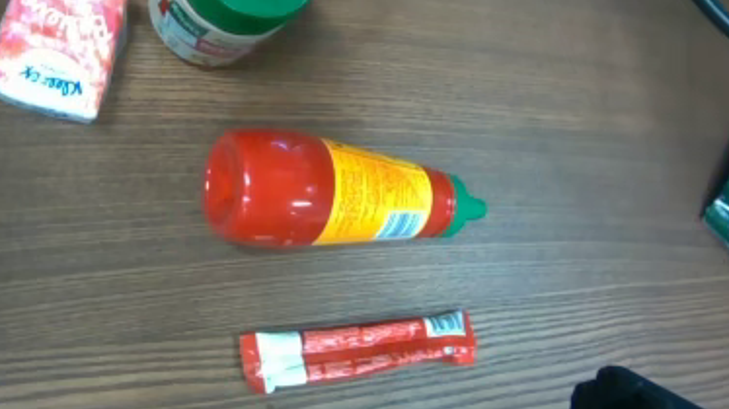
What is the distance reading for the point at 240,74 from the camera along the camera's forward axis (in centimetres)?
35.8

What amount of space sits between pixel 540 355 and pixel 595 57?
0.234 m

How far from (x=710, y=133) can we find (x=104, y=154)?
0.507m

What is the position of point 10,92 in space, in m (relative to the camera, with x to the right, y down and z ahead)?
(-0.163, -0.052, 0.271)

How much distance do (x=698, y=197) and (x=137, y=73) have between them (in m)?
0.466

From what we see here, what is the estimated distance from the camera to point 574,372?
0.472 m

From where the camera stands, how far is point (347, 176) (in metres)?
0.323

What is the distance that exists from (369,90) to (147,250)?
0.171 meters

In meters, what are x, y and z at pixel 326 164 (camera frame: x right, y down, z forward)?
(-0.020, -0.020, 0.317)

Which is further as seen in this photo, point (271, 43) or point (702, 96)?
point (702, 96)

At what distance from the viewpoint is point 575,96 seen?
0.498 meters

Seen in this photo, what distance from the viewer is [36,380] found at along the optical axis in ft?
0.954

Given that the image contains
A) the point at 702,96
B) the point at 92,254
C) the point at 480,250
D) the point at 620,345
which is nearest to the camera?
the point at 92,254

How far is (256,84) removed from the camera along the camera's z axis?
1.190 ft

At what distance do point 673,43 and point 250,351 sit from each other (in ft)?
1.470

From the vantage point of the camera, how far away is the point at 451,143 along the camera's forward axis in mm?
432

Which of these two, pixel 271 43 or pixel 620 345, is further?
pixel 620 345

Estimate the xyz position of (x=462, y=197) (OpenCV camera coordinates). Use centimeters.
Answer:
(5.7, -0.5, 38.5)

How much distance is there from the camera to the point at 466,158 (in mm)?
438

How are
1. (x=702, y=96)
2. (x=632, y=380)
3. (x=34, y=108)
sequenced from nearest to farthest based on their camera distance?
(x=632, y=380) < (x=34, y=108) < (x=702, y=96)

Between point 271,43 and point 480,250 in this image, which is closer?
point 271,43

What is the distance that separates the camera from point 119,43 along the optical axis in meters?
0.323

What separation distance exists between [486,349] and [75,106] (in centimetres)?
29.8
